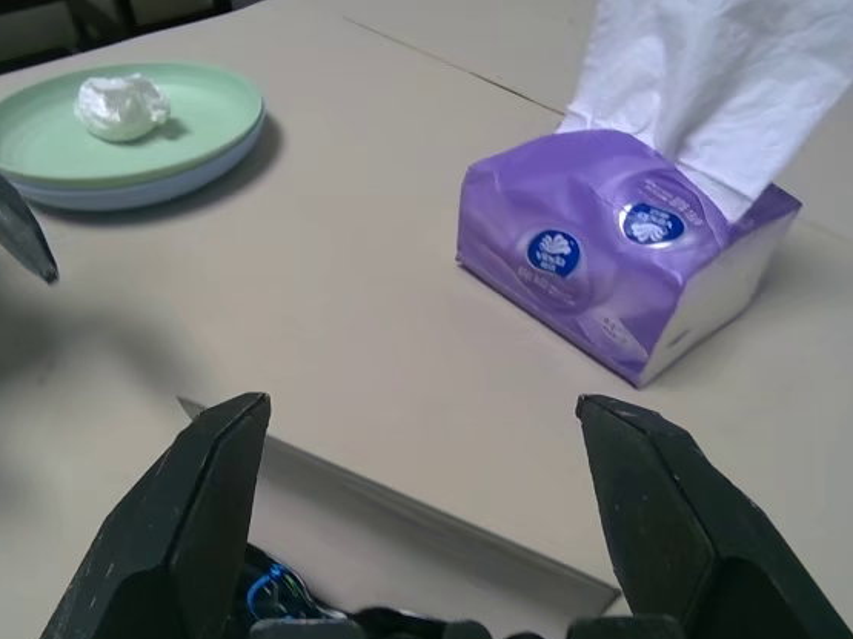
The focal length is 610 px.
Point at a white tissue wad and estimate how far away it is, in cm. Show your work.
Pixel: (119, 109)
Edge pixels: (74, 112), (169, 105)
Size in the image = sqrt((169 - 74)^2 + (112 - 105)^2) = 95 px
Real size ≈ 6.7 cm
Depth = focal length * real size / size in the image = 610 * 6.7 / 95 = 43.0 cm
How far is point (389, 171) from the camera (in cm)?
40.5
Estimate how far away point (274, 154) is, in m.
0.427
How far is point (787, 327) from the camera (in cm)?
29.4
